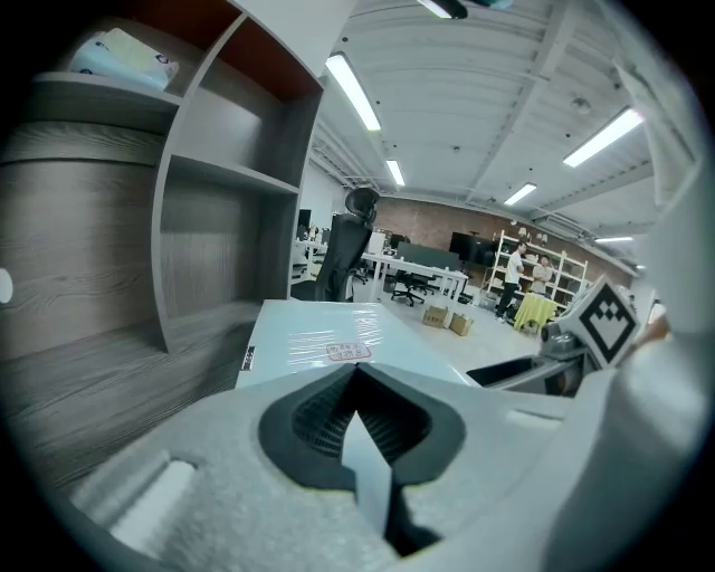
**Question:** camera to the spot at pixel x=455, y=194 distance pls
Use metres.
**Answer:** About 3.87 m from the camera.

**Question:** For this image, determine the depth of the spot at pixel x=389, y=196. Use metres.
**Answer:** Maybe 4.41 m.

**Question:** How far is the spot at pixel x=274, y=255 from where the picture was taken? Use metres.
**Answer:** Depth: 0.38 m.

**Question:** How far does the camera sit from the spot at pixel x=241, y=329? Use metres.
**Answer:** Approximately 0.28 m.

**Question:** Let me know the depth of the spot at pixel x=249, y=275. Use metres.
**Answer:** Looks like 0.40 m.

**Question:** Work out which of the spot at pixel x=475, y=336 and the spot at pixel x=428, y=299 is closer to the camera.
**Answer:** The spot at pixel x=475, y=336 is closer.

